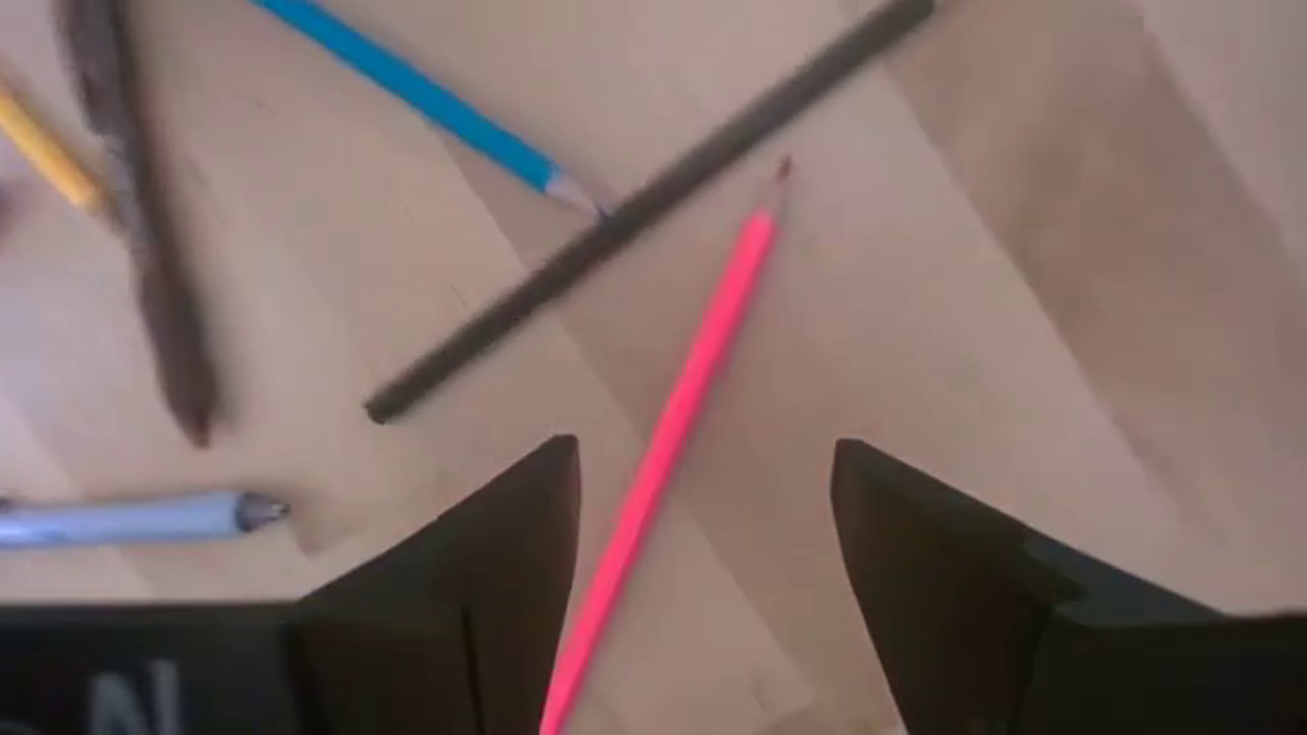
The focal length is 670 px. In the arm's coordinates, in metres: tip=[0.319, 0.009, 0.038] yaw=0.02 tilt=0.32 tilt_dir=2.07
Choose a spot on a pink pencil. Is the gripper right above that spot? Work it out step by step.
Pink pencil: at (685, 409)
Spot straight below the gripper: (730, 429)
Gap right in the image ≈ -0.011 m
Gap up in the image ≈ 0.005 m
Image right, in the arm's axes = (cos(yaw), sin(yaw)) = (cos(0.02), sin(0.02)) = (1.000, 0.020)
Image up, in the arm's axes = (-sin(yaw), cos(yaw)) = (-0.020, 1.000)
Move = gap right · image right + gap up · image up = -0.011 · (1.000, 0.020) + 0.005 · (-0.020, 1.000) = (-0.011, 0.005) m
Target = tip + move = (0.319, 0.009) + (-0.011, 0.005) = (0.308, 0.014) m
Length of the move = √((-0.011)² + 0.005²) = 0.012 m
Lined up (within 0.02 m)? 0.012 < 0.02, so yes
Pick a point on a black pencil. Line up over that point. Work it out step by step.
Black pencil: at (654, 205)
Spot straight below the gripper: (730, 429)
Gap right in the image ≈ -0.018 m
Gap up in the image ≈ 0.052 m
Image right, in the arm's axes = (cos(yaw), sin(yaw)) = (cos(0.02), sin(0.02)) = (1.000, 0.020)
Image up, in the arm's axes = (-sin(yaw), cos(yaw)) = (-0.020, 1.000)
Move = gap right · image right + gap up · image up = -0.018 · (1.000, 0.020) + 0.052 · (-0.020, 1.000) = (-0.019, 0.052) m
Target = tip + move = (0.319, 0.009) + (-0.019, 0.052) = (0.300, 0.061) m
Length of the move = √((-0.019)² + 0.052²) = 0.055 m
Lined up before the move (within 0.02 m)? 0.055 ≥ 0.02, so no
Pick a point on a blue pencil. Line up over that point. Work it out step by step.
Blue pencil: at (419, 92)
Spot straight below the gripper: (730, 429)
Gap right in the image ≈ -0.074 m
Gap up in the image ≈ 0.079 m
Image right, in the arm's axes = (cos(yaw), sin(yaw)) = (cos(0.02), sin(0.02)) = (1.000, 0.020)
Image up, in the arm's axes = (-sin(yaw), cos(yaw)) = (-0.020, 1.000)
Move = gap right · image right + gap up · image up = -0.074 · (1.000, 0.020) + 0.079 · (-0.020, 1.000) = (-0.076, 0.078) m
Target = tip + move = (0.319, 0.009) + (-0.076, 0.078) = (0.243, 0.087) m
Length of the move = √((-0.076)² + 0.078²) = 0.109 m
Lined up before the move (within 0.02 m)? 0.109 ≥ 0.02, so no
